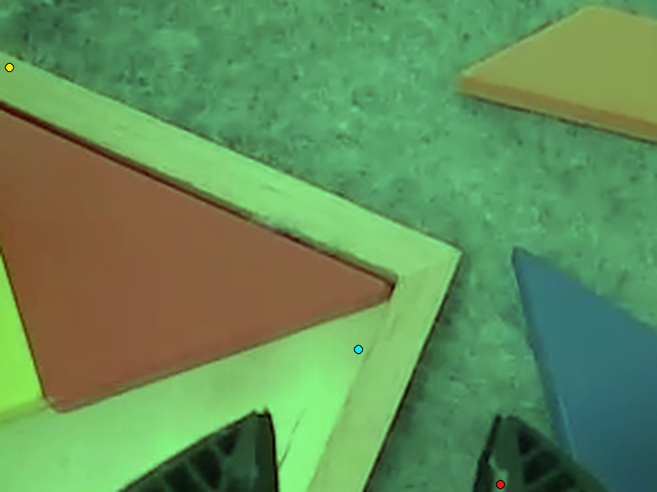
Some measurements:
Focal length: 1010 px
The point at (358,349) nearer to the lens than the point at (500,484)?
No
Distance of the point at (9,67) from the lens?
0.218 meters
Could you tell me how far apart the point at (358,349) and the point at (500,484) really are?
0.085 meters
